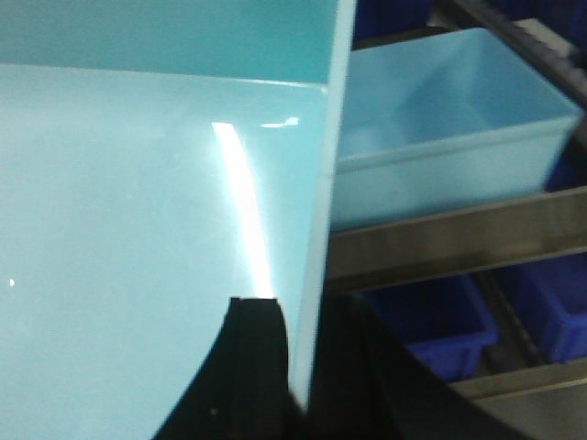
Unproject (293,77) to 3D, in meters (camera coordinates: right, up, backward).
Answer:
(0.000, 0.066, -0.233)

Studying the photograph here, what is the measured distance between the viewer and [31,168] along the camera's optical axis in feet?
0.735

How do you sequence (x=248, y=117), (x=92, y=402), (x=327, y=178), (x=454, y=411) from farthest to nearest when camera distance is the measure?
(x=248, y=117)
(x=92, y=402)
(x=327, y=178)
(x=454, y=411)

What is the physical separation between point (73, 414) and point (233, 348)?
12.0 cm

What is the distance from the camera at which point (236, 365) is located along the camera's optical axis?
0.084 meters

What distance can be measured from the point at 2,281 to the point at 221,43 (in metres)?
0.146

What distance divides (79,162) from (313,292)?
163 mm

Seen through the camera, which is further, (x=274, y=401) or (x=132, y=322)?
(x=132, y=322)

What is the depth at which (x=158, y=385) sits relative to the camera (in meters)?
0.178

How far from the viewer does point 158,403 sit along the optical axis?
0.571 feet

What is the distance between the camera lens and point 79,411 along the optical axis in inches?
6.81

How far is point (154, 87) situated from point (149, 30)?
0.028 m

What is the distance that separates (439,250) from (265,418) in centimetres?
46.4

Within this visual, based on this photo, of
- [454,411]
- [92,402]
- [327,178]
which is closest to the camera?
[454,411]

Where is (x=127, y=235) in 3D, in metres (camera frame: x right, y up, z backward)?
(-0.076, -0.014, -0.209)

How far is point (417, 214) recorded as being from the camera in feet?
1.605

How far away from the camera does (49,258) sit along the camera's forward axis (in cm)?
20.9

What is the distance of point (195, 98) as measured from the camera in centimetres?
23.6

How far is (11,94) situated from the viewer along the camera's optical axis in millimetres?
240

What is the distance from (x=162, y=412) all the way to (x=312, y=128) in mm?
146

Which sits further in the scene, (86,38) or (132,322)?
(86,38)

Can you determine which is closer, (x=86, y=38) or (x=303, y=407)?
(x=303, y=407)

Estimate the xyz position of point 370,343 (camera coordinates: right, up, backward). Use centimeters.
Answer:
(1.5, -2.7, -8.7)
